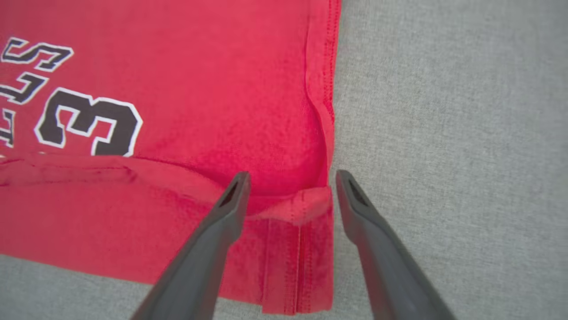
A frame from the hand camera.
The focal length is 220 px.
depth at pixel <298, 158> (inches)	5.4
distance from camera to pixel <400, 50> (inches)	6.1
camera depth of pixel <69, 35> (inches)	6.2
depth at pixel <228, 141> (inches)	5.6
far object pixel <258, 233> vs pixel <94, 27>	pixel <94, 27>
